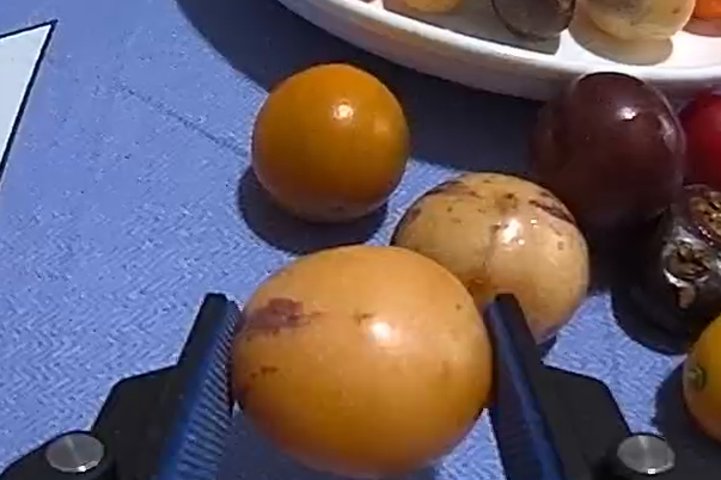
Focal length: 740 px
(1) Which has fewer pixel columns between it and the image's left edge: the dark brown fruit at (707, 259) or the yellow-orange fruit at (360, 361)?
Solution: the yellow-orange fruit
(2) If the photo were cut vertically halfway between the yellow-orange fruit at (360, 361) and the dark plum, would the yellow-orange fruit at (360, 361) be on the left or right piece?
Solution: left
(3) Does the right side of the frame lie nearer to the dark plum than the left side does?
Solution: yes
